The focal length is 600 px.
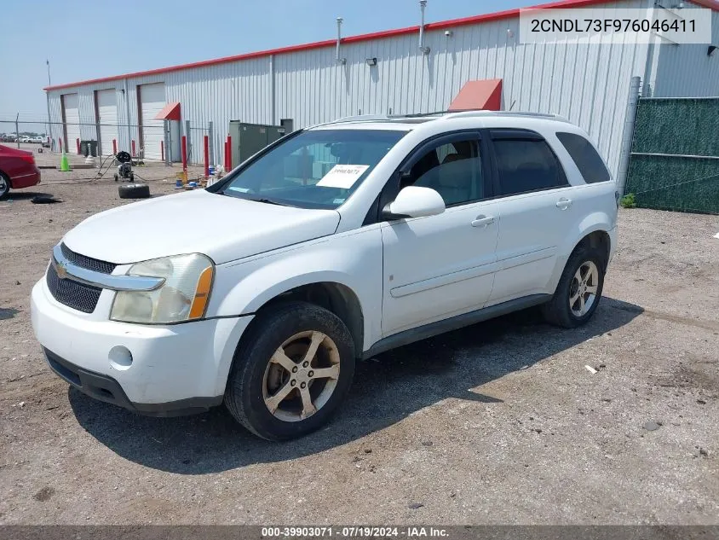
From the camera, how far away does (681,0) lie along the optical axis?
42.1 feet

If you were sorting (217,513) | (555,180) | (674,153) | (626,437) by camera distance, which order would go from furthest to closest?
(674,153) → (555,180) → (626,437) → (217,513)

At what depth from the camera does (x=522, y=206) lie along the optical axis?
4528mm

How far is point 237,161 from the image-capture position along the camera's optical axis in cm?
1698

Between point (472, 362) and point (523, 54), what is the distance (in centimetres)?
1210

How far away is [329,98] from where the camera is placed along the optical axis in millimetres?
20202

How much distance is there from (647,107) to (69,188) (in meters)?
14.5

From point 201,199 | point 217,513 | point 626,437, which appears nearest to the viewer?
point 217,513

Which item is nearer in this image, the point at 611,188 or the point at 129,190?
the point at 611,188

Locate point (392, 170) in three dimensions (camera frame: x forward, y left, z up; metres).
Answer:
(3.80, -0.21, 0.63)

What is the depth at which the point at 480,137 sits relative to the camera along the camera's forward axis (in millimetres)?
4426

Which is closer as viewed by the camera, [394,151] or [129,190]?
[394,151]

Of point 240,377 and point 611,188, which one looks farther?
point 611,188

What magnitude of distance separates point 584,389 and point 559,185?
5.65ft

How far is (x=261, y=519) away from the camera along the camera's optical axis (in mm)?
2740

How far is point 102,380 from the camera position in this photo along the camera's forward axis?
2.97m

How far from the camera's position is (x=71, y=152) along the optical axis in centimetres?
3996

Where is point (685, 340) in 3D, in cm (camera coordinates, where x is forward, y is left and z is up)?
(523, -285, -62)

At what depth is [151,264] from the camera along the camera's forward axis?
3.00 meters

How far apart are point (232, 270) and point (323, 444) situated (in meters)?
1.13

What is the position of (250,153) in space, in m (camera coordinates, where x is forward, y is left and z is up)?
(16.84, 3.09, 3.29)

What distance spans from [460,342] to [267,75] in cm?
1991

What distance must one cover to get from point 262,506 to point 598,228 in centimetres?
379
